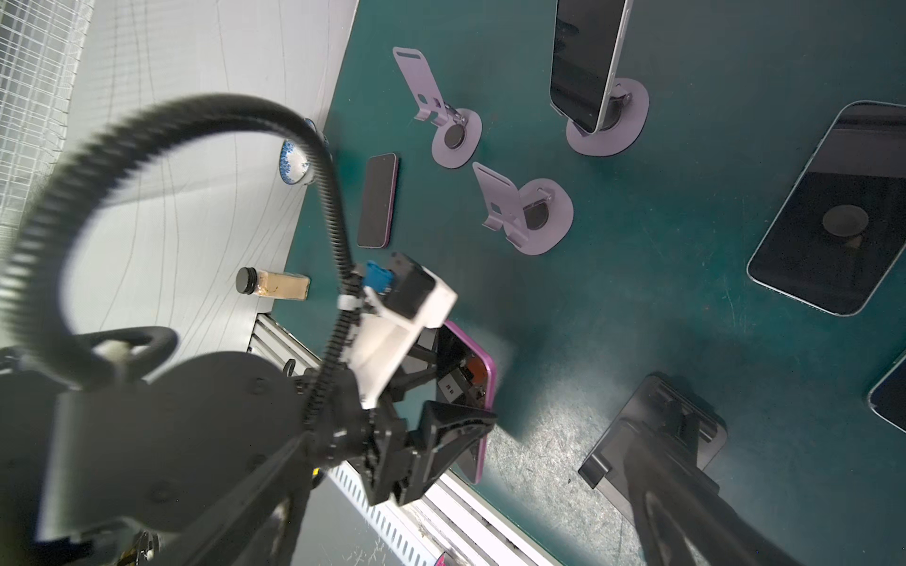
### Would a small pan to the right move the silver phone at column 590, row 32 closer to the edge of the picture?
no

### If you stood in front of the camera facing into its lens, which hand would be on the side of the silver phone: right or left?
left

